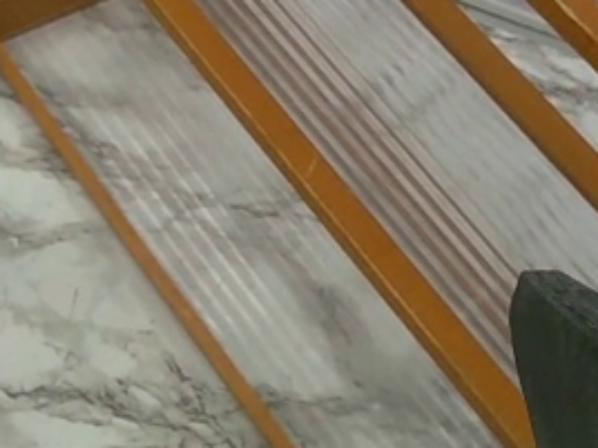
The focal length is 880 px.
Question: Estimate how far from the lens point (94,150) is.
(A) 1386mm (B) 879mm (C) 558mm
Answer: C

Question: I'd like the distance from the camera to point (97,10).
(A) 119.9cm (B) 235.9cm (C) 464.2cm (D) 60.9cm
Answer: D

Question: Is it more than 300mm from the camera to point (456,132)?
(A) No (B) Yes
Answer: B

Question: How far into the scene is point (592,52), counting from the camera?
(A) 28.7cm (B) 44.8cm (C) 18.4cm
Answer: A

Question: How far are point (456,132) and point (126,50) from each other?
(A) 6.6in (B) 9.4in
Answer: B

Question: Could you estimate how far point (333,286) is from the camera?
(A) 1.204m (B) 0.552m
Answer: B

